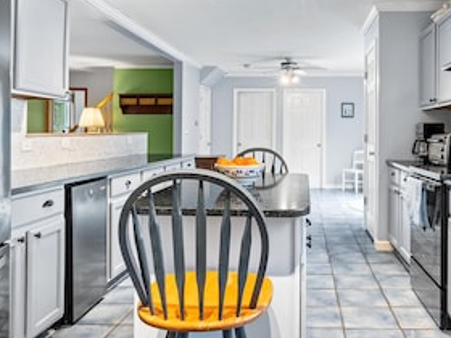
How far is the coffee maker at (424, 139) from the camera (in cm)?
445.1
